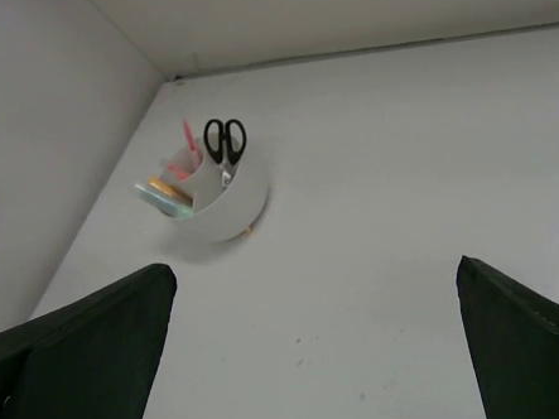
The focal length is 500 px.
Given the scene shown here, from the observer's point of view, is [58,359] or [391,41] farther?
[391,41]

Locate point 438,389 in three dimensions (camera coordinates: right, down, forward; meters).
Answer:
(0.161, 0.182, 0.489)

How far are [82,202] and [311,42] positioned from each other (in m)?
0.530

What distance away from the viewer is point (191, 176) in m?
0.678

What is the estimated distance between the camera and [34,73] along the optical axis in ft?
3.032

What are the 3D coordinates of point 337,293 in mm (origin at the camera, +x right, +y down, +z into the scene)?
(72, 103, 610)

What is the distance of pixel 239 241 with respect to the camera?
74.0 centimetres

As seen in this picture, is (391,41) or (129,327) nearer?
(129,327)

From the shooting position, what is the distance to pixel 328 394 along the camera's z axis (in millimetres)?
547

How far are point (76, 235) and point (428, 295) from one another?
703 millimetres

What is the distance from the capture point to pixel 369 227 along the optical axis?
636 millimetres

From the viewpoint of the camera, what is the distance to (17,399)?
3.19 inches

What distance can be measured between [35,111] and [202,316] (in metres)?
0.509

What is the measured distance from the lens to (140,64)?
110.7cm

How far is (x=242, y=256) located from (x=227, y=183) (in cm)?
10.6

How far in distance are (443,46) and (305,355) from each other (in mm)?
504

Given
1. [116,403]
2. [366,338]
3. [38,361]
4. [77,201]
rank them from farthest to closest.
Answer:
[77,201] > [366,338] > [116,403] > [38,361]

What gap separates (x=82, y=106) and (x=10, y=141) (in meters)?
0.155

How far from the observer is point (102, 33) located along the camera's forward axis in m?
1.032

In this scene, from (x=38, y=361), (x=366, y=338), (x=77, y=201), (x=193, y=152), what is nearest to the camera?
(x=38, y=361)

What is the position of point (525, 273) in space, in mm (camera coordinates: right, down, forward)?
(260, 68, 503)

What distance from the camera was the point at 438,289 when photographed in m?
0.545

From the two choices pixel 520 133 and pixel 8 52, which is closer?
pixel 520 133
